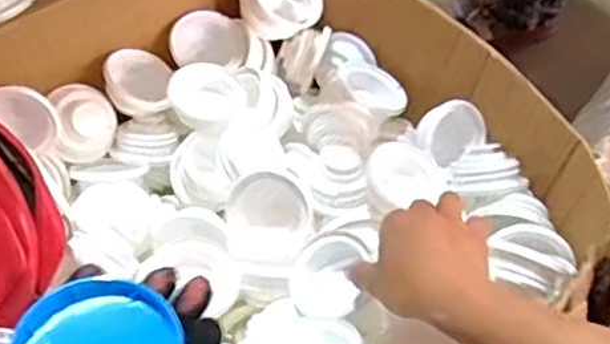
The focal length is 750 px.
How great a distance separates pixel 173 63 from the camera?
73.9 centimetres

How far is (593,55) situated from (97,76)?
0.766 meters

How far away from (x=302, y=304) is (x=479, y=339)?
7.07 inches

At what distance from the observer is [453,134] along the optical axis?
2.302 ft

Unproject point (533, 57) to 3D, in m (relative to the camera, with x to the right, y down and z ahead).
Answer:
(0.339, -0.170, 1.132)

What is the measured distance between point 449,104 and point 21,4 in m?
0.396

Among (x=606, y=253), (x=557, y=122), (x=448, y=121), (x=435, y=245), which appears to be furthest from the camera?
(x=448, y=121)

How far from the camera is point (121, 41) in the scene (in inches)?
28.71

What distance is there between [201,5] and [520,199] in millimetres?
364

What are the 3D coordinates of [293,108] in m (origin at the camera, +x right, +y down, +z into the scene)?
(-0.012, -0.064, 0.751)

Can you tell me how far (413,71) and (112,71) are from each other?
29.1 centimetres

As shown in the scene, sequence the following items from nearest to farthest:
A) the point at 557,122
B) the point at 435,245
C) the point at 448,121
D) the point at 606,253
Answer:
the point at 435,245 < the point at 606,253 < the point at 557,122 < the point at 448,121

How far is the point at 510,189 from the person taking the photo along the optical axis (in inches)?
25.94

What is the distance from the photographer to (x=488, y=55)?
67.4 cm

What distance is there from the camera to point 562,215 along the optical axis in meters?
0.632

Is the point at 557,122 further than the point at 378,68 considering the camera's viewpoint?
No

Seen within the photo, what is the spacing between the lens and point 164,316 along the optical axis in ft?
1.229

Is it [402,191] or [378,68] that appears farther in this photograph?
[378,68]

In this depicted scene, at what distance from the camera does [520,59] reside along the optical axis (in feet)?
3.732

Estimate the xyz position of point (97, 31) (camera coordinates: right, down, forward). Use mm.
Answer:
(-199, -135, 714)

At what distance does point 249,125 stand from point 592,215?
0.994 ft

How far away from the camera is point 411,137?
2.354 ft
